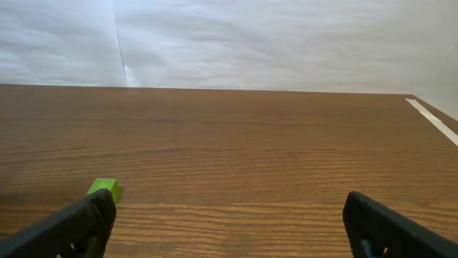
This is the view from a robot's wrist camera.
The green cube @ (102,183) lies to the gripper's left.
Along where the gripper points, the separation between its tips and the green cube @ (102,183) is 160 millimetres.
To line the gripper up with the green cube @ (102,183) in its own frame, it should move 167 millimetres left and 129 millimetres down.
